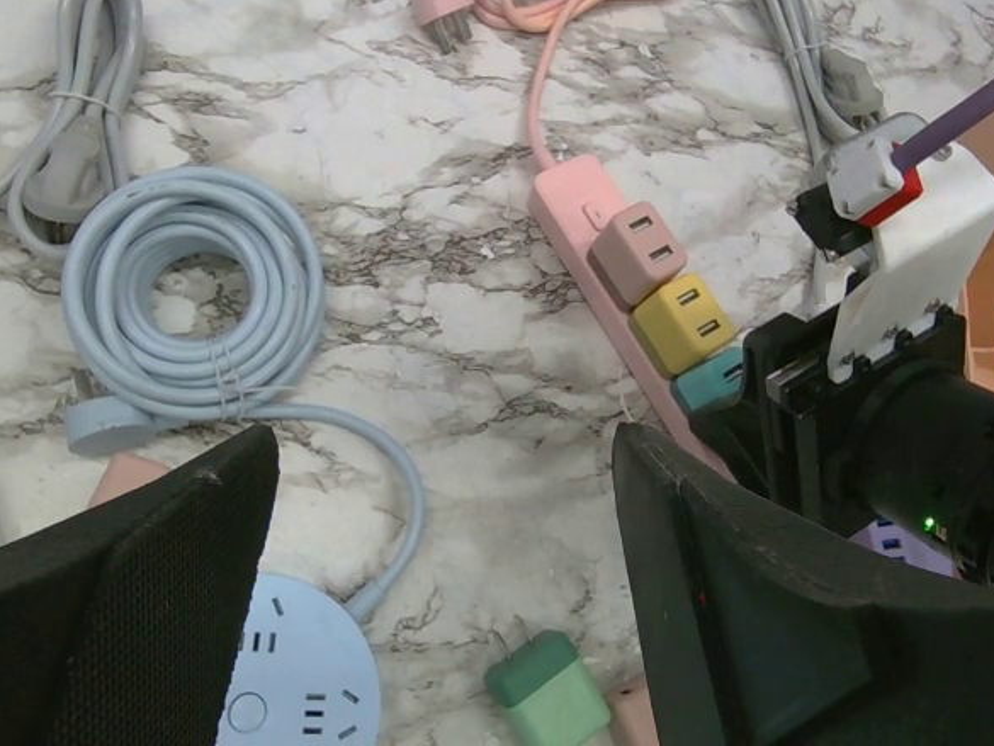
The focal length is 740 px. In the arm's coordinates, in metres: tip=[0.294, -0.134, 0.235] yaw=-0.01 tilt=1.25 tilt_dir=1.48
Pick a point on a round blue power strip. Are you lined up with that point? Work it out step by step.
Round blue power strip: pixel (289, 692)
Spot straight below the gripper: (340, 548)
Gap right in the picture ≈ -0.019 m
Gap up in the picture ≈ -0.060 m
Picture right, in the arm's axes = (cos(yaw), sin(yaw)) = (cos(-0.01), sin(-0.01)) = (1.000, -0.010)
Picture up, in the arm's axes = (-sin(yaw), cos(yaw)) = (0.010, 1.000)
Move = gap right * picture right + gap up * picture up = -0.019 * (1.000, -0.010) + (-0.060) * (0.010, 1.000) = (-0.020, -0.060) m
Target = tip + move = (0.294, -0.134) + (-0.020, -0.060) = (0.274, -0.194) m
Distance to move = sqrt((-0.020)^2 + (-0.060)^2) = 0.063 m
Lined up (within 0.02 m)? 0.063 >= 0.02, so no
